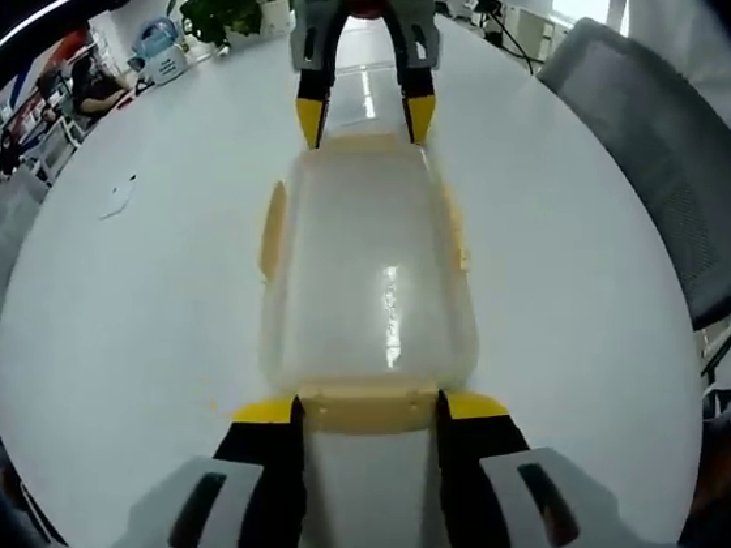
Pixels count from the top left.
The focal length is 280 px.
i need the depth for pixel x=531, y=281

15.1 cm

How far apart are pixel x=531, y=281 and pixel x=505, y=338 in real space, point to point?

4.3 cm

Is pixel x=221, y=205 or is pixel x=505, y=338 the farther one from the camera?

pixel x=221, y=205

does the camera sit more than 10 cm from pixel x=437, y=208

yes

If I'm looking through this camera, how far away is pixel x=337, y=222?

17.0 cm

